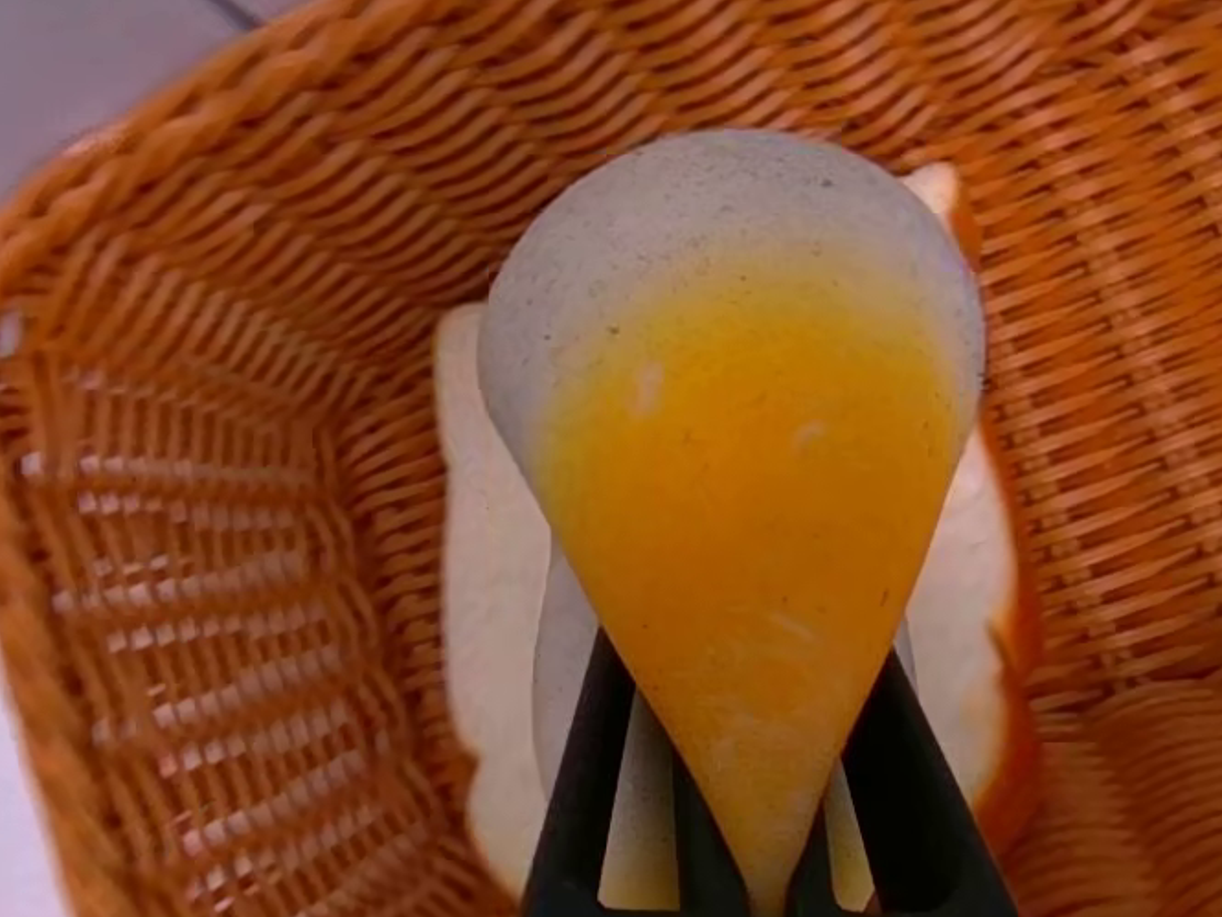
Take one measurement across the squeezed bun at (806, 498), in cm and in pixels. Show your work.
Physical size ≈ 3.2 cm
Edges: (593, 607), (975, 413)
Size in pixels = sqrt((975 - 593)^2 + (607 - 413)^2) = 428 px
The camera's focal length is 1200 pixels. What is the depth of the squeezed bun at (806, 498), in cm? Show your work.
Distance = focal length * physical size / size in pixels = 1200 * 3.2 / 428 = 9.0 cm
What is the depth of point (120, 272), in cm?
23.3
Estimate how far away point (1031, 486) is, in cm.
23.5
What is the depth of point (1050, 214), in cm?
23.5
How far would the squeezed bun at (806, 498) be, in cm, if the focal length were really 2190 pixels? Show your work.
Distance = focal length * physical size / size in pixels = 2190 * 3.2 / 428 = 16.4 cm
